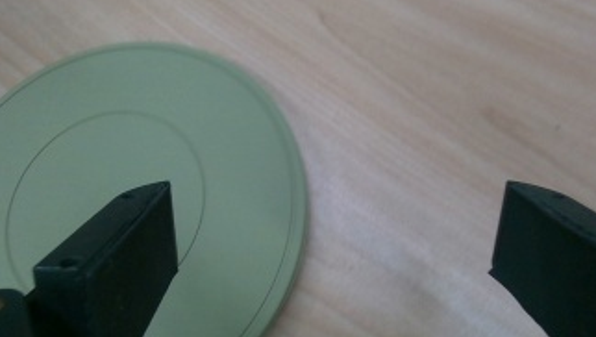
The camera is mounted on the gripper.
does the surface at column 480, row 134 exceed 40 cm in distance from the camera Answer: no
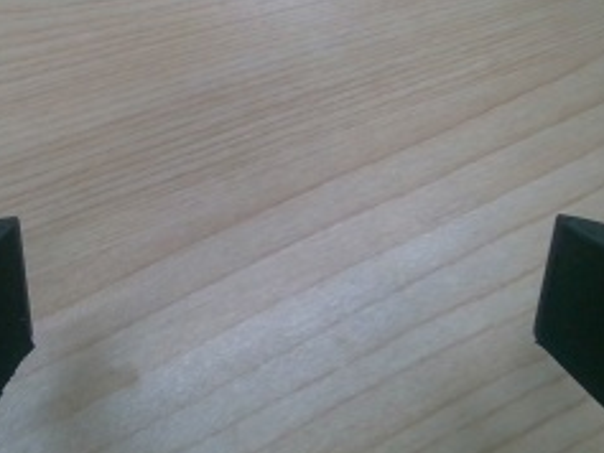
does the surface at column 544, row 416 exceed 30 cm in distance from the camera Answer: no
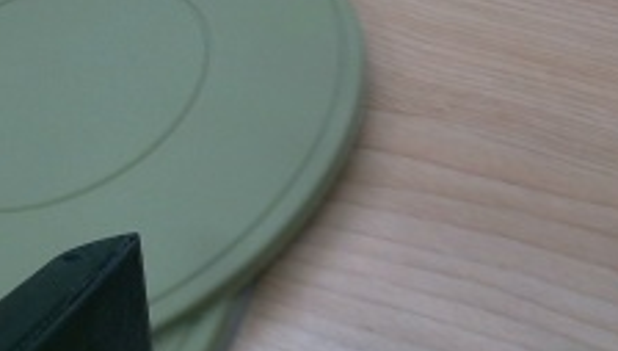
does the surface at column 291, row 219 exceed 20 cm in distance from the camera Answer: no
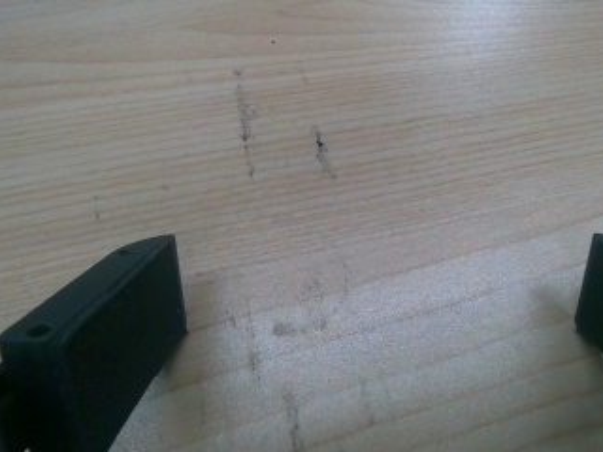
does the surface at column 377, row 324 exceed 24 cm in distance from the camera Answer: no
